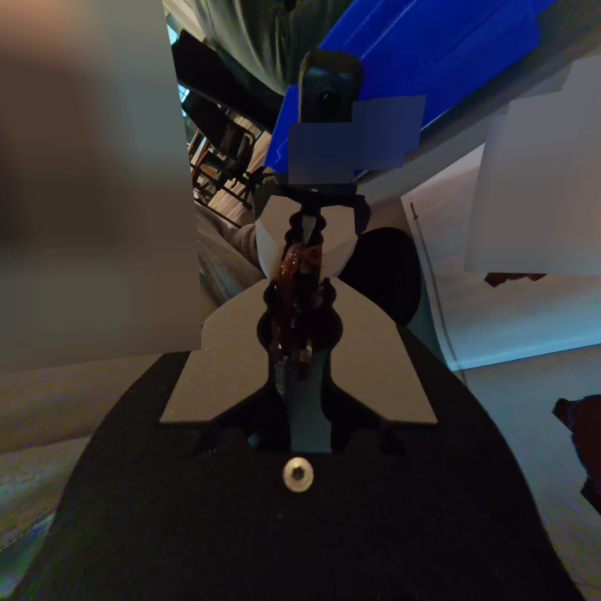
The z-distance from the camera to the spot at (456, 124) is 0.265 m.
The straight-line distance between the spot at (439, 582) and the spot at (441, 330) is 0.180 m.
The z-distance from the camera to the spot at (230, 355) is 0.081 m.
